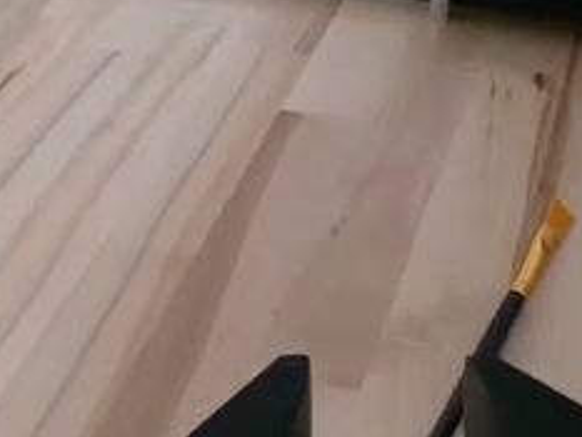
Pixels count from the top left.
<question>Could you work out the distance between the spot at pixel (216, 325) and the spot at pixel (338, 208)? Report lengths in centimetres. No need to be exact.</question>
<answer>The estimated distance from the spot at pixel (338, 208) to the spot at pixel (216, 325) is 8 centimetres.</answer>
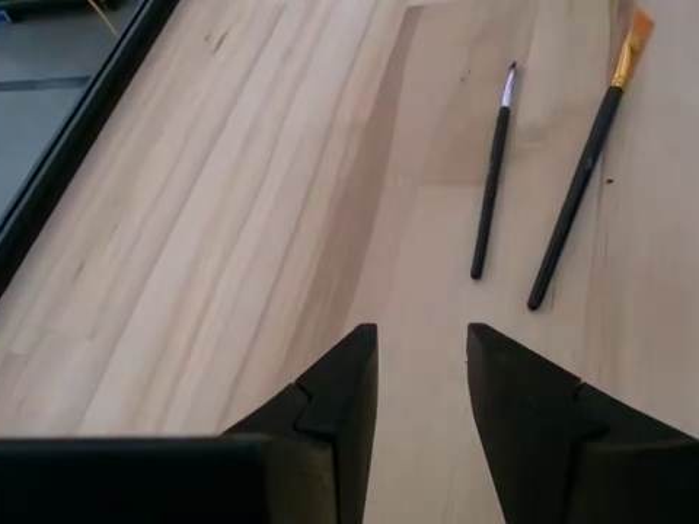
<question>Could you work out the distance between the spot at pixel (96, 268) and the spot at pixel (358, 421)? Report lengths in centimetres. No need to be exact.</question>
<answer>The estimated distance from the spot at pixel (358, 421) to the spot at pixel (96, 268) is 31 centimetres.</answer>
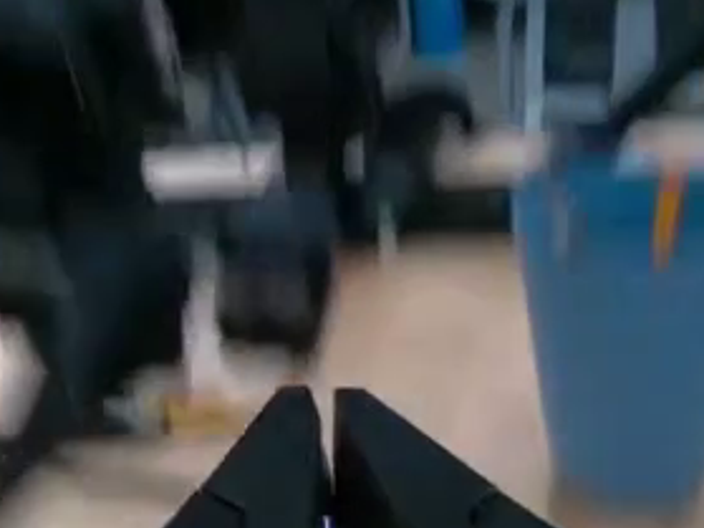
<question>Could you work out the distance between the spot at pixel (132, 377) and the spot at pixel (463, 456)? Report lengths in centimetres. No need to be exact.</question>
<answer>The estimated distance from the spot at pixel (463, 456) to the spot at pixel (132, 377) is 19 centimetres.</answer>
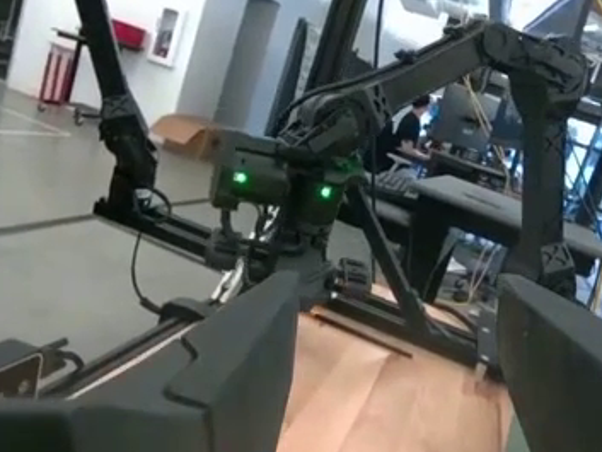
<question>Could you work out the distance between the spot at pixel (326, 174) and the spot at pixel (590, 69)? Report lengths in centimetres. No need to be exact.</question>
<answer>The estimated distance from the spot at pixel (590, 69) to the spot at pixel (326, 174) is 31 centimetres.</answer>
